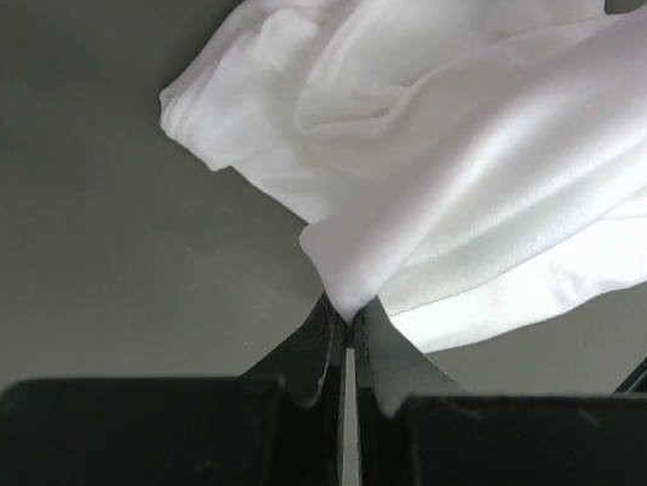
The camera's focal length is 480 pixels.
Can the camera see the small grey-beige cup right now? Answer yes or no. No
Where in the image do you see the white t-shirt, and how far from the camera (in centimetres)? column 476, row 149, 11 centimetres
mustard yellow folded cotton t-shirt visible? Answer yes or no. No
